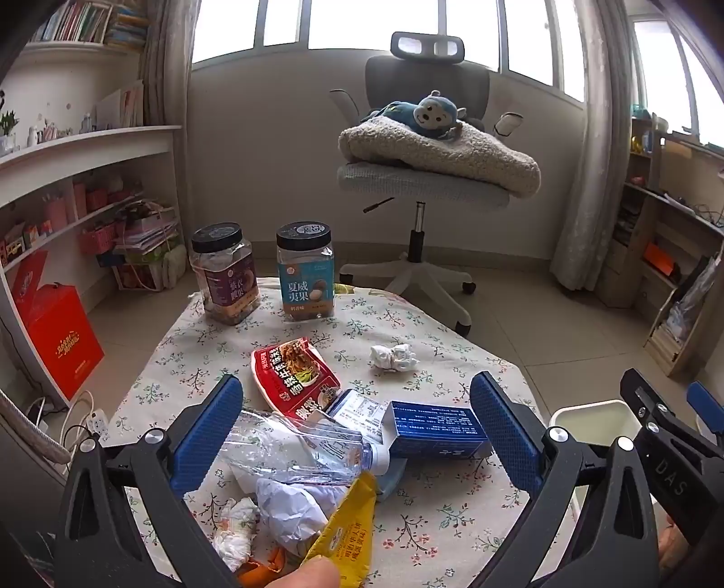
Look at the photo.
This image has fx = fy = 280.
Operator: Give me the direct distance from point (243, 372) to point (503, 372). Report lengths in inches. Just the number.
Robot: 15.9
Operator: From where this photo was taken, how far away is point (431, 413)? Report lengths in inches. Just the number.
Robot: 10.5
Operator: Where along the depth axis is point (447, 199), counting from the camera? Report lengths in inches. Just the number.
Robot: 25.3
